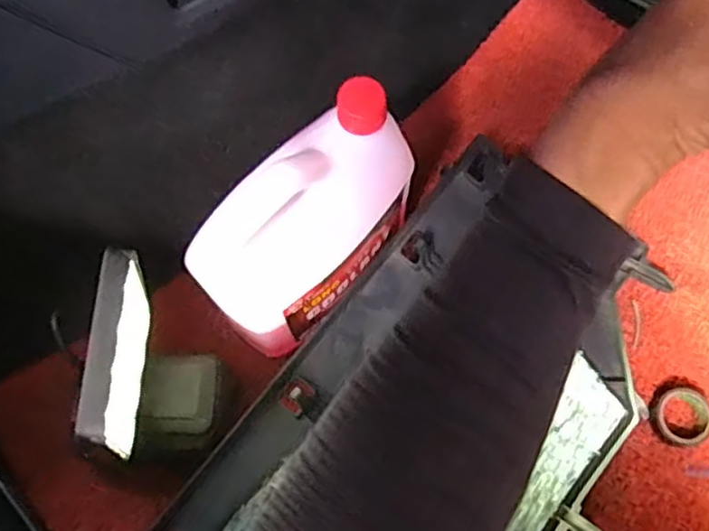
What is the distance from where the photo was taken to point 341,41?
0.585 m

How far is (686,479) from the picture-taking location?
527mm

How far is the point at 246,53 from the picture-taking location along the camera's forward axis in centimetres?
51.6

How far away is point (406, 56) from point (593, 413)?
0.352 metres

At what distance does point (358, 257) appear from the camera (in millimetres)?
515

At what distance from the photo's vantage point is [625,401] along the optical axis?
506 mm

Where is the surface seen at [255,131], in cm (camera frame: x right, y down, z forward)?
(-8.3, -11.2, 57.4)

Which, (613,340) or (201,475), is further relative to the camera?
(613,340)

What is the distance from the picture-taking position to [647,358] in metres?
0.564

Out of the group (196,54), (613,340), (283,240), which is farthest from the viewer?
(613,340)

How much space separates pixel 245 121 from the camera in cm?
56.0

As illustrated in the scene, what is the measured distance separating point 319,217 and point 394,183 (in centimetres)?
6.3

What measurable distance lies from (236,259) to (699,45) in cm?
30.2

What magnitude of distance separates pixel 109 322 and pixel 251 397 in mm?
163

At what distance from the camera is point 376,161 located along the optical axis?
0.461 m

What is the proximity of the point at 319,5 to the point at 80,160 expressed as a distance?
22.0 cm

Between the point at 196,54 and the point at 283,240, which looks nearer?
the point at 283,240

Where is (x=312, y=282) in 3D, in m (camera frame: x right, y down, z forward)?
(-0.028, 0.011, 0.462)

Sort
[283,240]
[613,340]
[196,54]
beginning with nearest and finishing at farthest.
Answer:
[283,240] → [196,54] → [613,340]

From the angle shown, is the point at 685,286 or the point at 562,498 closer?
the point at 562,498

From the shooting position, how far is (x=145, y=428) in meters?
0.457

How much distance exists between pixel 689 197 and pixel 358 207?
29.6 cm

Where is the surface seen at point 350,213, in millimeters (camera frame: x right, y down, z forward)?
(-3, -35, 462)
